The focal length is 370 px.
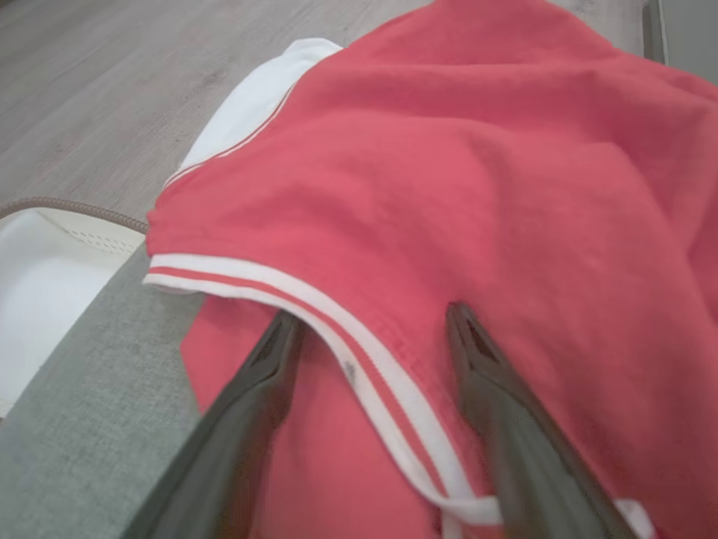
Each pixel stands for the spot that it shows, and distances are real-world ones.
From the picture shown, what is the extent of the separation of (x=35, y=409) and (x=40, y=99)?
1014 mm

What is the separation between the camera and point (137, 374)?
0.403 feet

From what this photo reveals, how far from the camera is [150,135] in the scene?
29.24 inches

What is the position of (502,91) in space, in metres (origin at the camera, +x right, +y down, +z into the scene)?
(0.054, -0.066, 0.136)

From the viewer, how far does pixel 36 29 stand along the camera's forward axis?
99.7 cm

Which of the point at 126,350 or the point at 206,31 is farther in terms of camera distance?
the point at 206,31

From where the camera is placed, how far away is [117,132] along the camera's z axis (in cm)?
74.9

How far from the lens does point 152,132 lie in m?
0.748

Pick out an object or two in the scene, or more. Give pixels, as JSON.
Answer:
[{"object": "white basket", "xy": [5, 299]}, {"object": "garment", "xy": [491, 188]}]

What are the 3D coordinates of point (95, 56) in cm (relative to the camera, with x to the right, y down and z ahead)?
(-64.3, -52.1, 90.9)

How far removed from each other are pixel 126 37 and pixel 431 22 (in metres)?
1.106

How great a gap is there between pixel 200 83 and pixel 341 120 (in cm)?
85.5

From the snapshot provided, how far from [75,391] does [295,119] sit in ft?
0.431

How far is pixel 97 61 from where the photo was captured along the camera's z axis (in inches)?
35.36

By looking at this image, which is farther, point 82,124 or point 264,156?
point 82,124

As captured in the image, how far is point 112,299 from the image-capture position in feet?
0.457

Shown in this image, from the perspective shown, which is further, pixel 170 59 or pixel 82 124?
pixel 170 59

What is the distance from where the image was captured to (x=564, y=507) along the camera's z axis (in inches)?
2.09
